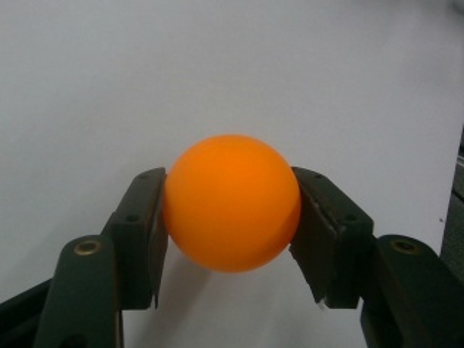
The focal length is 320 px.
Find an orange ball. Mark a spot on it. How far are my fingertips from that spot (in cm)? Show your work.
Where the fingertips would meet: at (224, 195), depth ≈ 11.4 cm
Orange ball: at (232, 203), depth ≈ 6.8 cm
Forward = object depth - fingertip depth = 6.8 - 11.4 = -4.6 cm
Right of the fingertips ≈ -0.2 cm
Down from the fingertips ≈ -0.1 cm
Distance = sqrt(forward^2 + right^2 + down^2) = sqrt((-4.6)^2 + (-0.2)^2 + (-0.1)^2) = 4.6 cm
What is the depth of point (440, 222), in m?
0.162
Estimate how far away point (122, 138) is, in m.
0.159
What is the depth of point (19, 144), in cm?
14.9
